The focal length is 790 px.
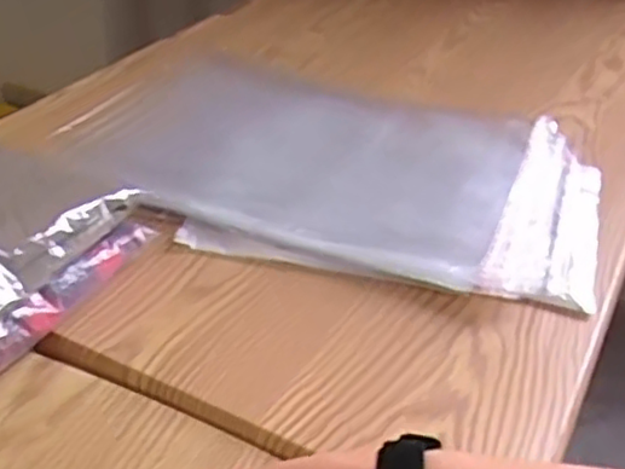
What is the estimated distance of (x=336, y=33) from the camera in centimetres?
105.5

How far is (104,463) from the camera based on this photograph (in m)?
0.463

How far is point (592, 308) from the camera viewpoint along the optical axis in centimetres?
59.7

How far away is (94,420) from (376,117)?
0.439 metres

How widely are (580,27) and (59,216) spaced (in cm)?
84.4

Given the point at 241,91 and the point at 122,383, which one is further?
the point at 241,91

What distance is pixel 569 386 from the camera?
532 millimetres

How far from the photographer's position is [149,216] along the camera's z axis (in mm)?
650

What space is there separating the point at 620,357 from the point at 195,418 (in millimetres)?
1395

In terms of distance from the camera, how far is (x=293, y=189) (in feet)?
2.237

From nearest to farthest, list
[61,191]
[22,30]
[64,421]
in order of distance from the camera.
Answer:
[64,421] < [61,191] < [22,30]

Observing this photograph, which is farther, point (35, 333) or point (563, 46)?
point (563, 46)

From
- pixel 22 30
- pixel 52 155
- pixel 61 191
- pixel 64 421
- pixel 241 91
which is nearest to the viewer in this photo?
pixel 64 421

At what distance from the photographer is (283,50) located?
3.203 feet

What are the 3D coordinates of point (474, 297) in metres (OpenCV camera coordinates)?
(0.119, 0.047, 0.585)

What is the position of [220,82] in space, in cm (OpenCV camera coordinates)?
(-10.0, -16.6, 86.0)

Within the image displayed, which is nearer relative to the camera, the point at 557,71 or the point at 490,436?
the point at 490,436

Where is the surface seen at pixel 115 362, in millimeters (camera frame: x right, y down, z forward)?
(-131, 85, 522)

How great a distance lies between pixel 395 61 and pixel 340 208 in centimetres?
40.5

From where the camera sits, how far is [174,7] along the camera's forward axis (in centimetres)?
186.5

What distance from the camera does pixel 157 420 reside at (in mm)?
492

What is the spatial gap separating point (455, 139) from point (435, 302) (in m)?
0.230

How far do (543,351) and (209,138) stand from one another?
356 mm
